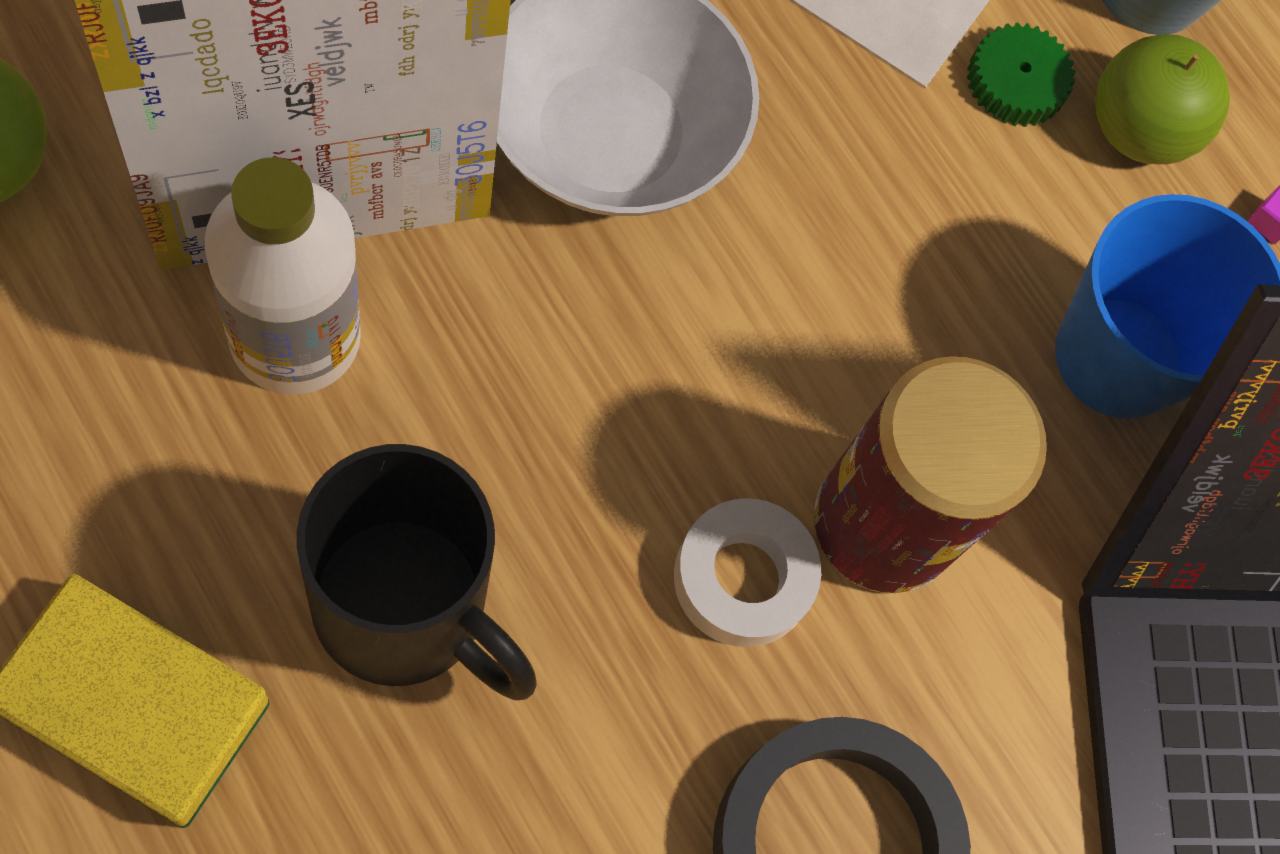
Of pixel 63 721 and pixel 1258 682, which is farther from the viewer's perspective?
pixel 1258 682

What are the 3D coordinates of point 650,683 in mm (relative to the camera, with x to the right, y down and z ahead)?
(4, 109, 730)

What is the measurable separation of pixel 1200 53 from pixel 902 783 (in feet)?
1.221

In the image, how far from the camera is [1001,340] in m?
0.806

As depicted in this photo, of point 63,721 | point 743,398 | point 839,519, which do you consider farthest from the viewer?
point 743,398

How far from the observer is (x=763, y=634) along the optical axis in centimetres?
72.4

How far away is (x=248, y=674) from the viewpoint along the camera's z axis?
71.0 centimetres

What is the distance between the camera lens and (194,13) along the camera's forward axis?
0.590 metres

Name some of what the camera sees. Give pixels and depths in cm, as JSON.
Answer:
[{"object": "bottle", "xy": [285, 278], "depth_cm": 65.8}, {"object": "sponge", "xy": [129, 700], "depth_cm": 67.5}]

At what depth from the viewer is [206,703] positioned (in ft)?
2.225

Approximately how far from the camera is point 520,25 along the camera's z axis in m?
0.794

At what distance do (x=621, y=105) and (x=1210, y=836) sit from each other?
1.385 feet

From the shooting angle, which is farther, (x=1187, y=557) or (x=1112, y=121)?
(x=1112, y=121)

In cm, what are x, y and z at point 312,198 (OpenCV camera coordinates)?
(-12.2, -8.5, 63.9)

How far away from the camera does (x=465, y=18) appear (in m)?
0.634

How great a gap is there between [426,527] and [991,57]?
364mm

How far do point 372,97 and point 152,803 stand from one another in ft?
0.943

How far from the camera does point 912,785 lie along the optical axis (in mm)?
708
